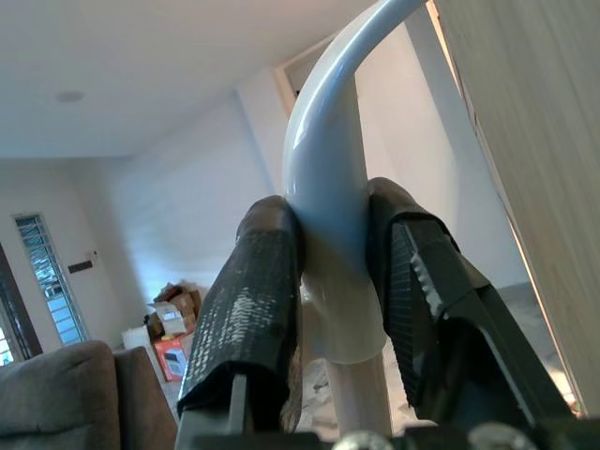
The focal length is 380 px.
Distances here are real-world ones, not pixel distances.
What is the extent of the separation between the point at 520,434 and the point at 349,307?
0.142 ft

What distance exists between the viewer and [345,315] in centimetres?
9.9

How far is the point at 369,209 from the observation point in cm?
8.9

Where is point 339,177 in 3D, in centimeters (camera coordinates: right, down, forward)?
(0.9, -0.9, 8.2)

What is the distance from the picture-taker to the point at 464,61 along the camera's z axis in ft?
2.163

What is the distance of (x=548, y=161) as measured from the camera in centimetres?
63.7

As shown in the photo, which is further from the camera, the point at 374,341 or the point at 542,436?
the point at 374,341

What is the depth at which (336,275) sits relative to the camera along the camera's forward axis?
0.094m

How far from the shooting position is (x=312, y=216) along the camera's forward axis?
0.086m

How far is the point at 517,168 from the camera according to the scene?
0.656 meters

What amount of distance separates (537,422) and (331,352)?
0.050 metres

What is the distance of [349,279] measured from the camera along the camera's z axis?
93 millimetres

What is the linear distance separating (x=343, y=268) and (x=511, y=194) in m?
0.684

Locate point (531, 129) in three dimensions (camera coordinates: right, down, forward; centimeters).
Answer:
(38.8, -15.1, 63.7)

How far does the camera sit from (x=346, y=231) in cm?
8.7

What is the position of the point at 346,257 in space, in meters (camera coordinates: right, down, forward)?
(0.011, 0.009, 0.090)

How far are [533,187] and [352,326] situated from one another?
68.3 centimetres

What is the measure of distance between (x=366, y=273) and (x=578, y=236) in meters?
0.719

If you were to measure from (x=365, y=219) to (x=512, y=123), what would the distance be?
677mm
